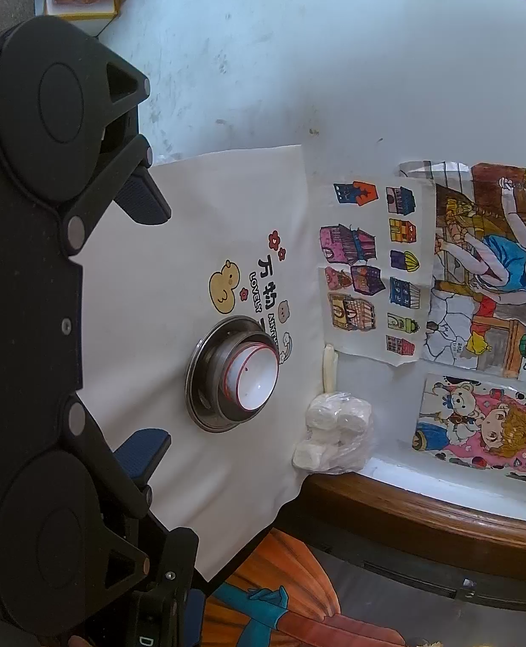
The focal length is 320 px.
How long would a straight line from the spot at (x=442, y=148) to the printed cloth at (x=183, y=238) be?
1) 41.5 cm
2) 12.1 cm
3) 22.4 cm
1) 41.5 cm
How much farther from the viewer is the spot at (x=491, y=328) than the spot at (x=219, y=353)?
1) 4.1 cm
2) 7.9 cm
2) 7.9 cm
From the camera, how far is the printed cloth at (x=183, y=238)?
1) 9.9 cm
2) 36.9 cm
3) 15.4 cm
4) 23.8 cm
2) 36.9 cm
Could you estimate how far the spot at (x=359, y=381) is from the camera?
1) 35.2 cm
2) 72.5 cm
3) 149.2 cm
2) 72.5 cm
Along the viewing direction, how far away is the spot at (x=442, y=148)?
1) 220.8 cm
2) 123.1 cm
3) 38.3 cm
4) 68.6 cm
3) 38.3 cm
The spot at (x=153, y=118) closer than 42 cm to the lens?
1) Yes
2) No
2) No
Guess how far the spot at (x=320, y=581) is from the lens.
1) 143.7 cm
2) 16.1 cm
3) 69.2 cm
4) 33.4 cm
3) 69.2 cm
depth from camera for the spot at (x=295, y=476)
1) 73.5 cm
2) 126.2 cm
1) 73.5 cm
